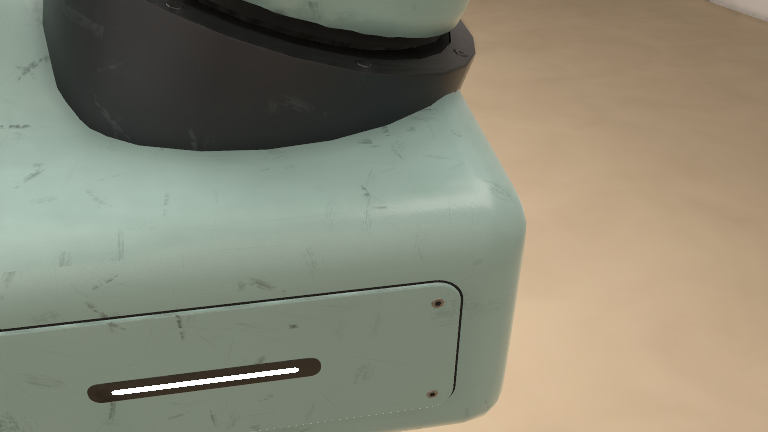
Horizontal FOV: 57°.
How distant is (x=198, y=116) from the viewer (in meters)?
0.207

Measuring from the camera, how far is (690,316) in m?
1.501

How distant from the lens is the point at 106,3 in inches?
7.88

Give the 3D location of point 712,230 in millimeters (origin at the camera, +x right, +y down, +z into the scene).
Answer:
(849, 37, 1822)

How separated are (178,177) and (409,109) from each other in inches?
3.00

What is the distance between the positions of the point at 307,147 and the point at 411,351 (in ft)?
0.228

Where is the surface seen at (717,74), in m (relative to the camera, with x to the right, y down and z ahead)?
(1.412, -0.599, 2.985)

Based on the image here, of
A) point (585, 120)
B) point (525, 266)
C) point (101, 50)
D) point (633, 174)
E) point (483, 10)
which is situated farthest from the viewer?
point (483, 10)

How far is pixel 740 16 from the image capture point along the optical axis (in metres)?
3.901

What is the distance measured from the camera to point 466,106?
24.7cm

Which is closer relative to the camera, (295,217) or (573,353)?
(295,217)

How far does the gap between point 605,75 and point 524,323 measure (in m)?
1.846

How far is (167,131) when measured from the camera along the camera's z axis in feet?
0.694

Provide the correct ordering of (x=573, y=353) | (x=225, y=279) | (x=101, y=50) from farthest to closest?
(x=573, y=353) → (x=101, y=50) → (x=225, y=279)

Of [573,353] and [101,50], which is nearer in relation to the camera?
[101,50]

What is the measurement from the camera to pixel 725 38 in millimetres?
3497

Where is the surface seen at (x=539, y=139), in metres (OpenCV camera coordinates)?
(0.528, -0.260, 2.396)

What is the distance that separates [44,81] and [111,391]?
10.1cm

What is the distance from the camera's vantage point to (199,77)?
0.660 ft

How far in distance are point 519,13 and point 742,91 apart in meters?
1.615

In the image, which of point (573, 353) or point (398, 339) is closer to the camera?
point (398, 339)

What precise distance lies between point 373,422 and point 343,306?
0.183 feet

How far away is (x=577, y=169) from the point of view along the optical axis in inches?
85.59
